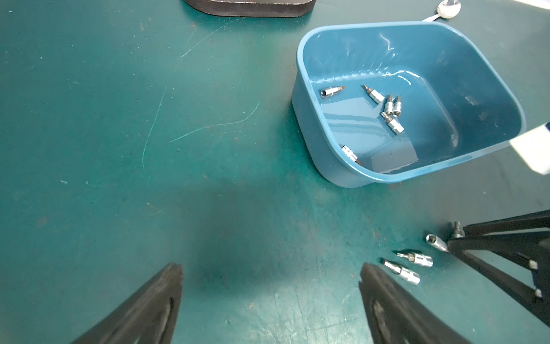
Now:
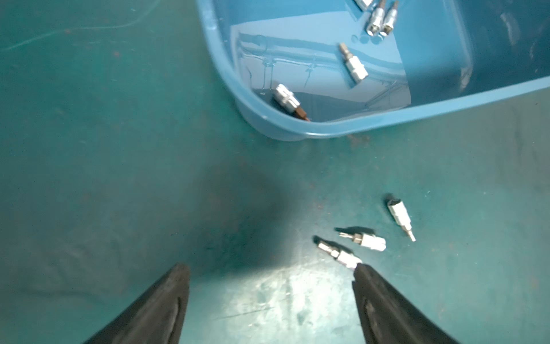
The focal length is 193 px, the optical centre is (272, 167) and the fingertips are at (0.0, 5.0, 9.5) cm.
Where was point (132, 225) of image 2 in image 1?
[254, 252]
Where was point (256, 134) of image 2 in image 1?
[326, 183]
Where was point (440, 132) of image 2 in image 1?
[447, 177]
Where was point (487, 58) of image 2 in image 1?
[466, 128]
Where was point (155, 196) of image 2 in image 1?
[266, 231]
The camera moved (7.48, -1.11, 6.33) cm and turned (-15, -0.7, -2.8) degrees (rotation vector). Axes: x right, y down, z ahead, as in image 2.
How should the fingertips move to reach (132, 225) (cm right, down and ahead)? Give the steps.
In image 1: (254, 252)
Lens distortion: small
With the camera's turn undone = (254, 252) rotated by (15, 0.7, 2.8) degrees = (255, 196)
Shift in x = 255 - 132 = 123 px
Pixels from centre = 255 - 272 = -17 px
Depth = (focal length * move right - pixels from centre * move ahead) / shift = (193 * 7.48 - (-17) * 6.33) / 123 = (1443.64 - (-107.61)) / 123 = 1551.25 / 123 = 12.6 cm
Right of the camera: about -9.2 cm
Down from the camera: about 3.5 cm
Offset = (right, down, depth) - fingertips = (-9.2, 3.5, 12.6) - (0.0, 5.0, 9.5) = (-9.2, -1.5, 3.1) cm
Between the fingers? no
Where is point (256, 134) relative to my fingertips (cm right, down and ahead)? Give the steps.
In image 1: (326, 183)
Lens distortion: small
With the camera's turn undone = (326, 183) rotated by (15, 0.7, 2.8) degrees = (330, 135)
Shift in x = 330 - 256 = 74 px
Pixels from centre = 330 - 272 = 58 px
Depth = (focal length * move right - pixels from centre * move ahead) / shift = (193 * 7.48 - 58 * 6.33) / 74 = (1443.64 - 367.14) / 74 = 1076.5 / 74 = 14.5 cm
Right of the camera = (x - centre x) * depth / focal length = (256 - 272) * 14.5 / 193 = -1.2 cm
Down from the camera = (y - centre y) * depth / focal length = (134 - 167) * 14.5 / 193 = -2.5 cm
Offset = (right, down, depth) - fingertips = (-1.2, -2.5, 14.5) - (0.0, 5.0, 9.5) = (-1.2, -7.5, 5.0) cm
Between the fingers? no
